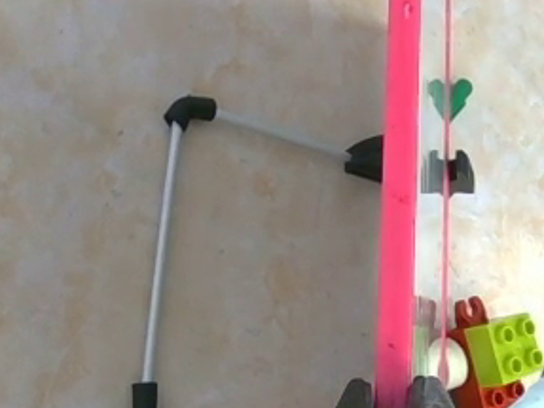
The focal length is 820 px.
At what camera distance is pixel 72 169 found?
0.37 meters

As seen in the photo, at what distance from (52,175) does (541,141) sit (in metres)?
0.31

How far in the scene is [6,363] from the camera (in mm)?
334

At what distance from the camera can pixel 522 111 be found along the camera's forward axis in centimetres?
52.0

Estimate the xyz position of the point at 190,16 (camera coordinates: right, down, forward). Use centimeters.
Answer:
(-3.7, -8.9, 41.5)

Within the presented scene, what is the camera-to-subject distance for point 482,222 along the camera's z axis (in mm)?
477

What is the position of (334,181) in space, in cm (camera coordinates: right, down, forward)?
(3.4, -1.1, 43.1)

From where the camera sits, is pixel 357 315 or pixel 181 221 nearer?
pixel 181 221

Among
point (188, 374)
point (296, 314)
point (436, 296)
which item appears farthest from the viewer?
point (436, 296)

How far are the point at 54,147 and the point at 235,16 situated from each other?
0.12 meters

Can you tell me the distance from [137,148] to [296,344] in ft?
0.38

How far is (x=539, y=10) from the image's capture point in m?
0.55

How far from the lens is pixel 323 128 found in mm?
436

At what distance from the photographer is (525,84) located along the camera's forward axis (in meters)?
0.53

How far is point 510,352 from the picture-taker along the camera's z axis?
0.40m

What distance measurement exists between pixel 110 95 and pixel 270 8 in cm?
10.4

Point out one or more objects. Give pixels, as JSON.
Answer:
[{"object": "board", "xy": [406, 124]}, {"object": "bent wire stand", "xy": [162, 255]}]
